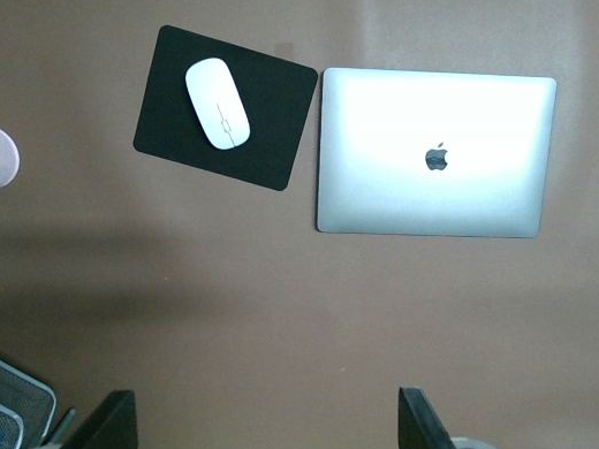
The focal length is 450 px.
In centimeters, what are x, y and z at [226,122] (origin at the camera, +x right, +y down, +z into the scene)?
(-9.2, -12.8, 56.0)

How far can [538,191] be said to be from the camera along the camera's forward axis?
60.1cm

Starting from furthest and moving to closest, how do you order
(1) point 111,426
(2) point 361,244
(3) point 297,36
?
(2) point 361,244, (3) point 297,36, (1) point 111,426

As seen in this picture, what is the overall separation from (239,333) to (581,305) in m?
0.490

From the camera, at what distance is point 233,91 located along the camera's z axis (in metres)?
0.556

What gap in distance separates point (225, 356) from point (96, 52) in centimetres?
43.9

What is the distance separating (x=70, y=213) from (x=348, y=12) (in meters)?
0.448

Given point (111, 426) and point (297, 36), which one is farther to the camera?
point (297, 36)

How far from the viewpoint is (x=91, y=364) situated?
2.068 feet

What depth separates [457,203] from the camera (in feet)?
1.971

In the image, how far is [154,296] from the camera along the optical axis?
2.022 ft

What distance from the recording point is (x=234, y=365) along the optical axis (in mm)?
636

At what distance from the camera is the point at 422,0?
22.11 inches

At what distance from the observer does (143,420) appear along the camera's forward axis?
2.121 feet

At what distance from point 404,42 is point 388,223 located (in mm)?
235

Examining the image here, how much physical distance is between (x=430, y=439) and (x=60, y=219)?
601mm

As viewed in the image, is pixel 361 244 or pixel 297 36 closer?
pixel 297 36

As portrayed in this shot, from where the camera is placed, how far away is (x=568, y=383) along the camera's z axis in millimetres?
653

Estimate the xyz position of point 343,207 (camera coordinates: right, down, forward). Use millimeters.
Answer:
(59, -22, 597)

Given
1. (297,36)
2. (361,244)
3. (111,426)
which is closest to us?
(111,426)

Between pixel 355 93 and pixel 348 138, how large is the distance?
0.187 feet

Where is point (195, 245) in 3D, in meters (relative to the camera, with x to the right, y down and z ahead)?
(-0.142, 0.029, 0.606)
